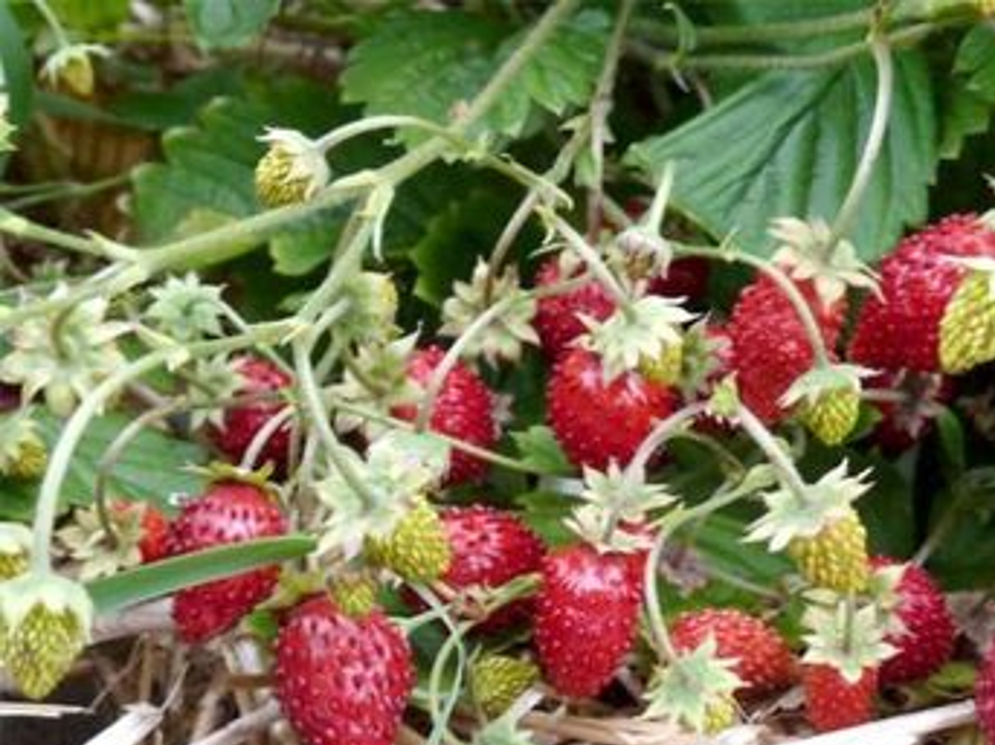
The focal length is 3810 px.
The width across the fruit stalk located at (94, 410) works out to 0.2 centimeters.
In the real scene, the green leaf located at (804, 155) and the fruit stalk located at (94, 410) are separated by 11.5 centimeters, point to point.
